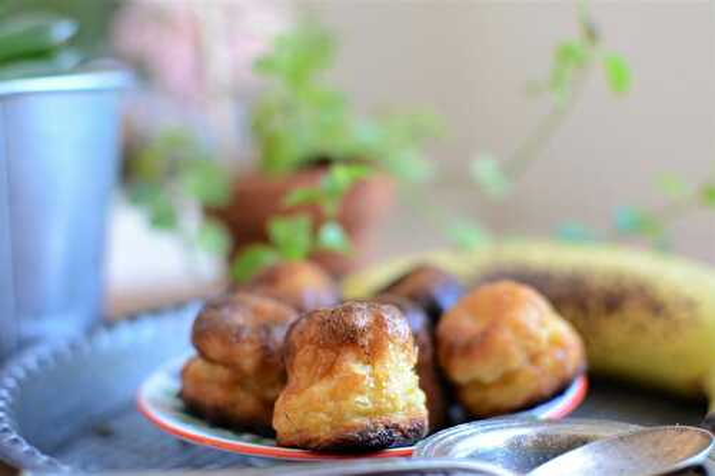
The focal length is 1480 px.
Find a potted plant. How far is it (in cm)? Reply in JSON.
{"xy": [321, 153], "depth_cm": 70.5}
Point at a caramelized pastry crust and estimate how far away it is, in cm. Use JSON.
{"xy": [351, 380], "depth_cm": 44.5}
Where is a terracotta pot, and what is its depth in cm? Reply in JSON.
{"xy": [272, 196], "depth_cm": 68.4}
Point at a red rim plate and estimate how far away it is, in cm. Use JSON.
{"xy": [232, 442], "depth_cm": 46.6}
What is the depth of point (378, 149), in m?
0.701
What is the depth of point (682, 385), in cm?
53.4
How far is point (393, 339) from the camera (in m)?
0.451
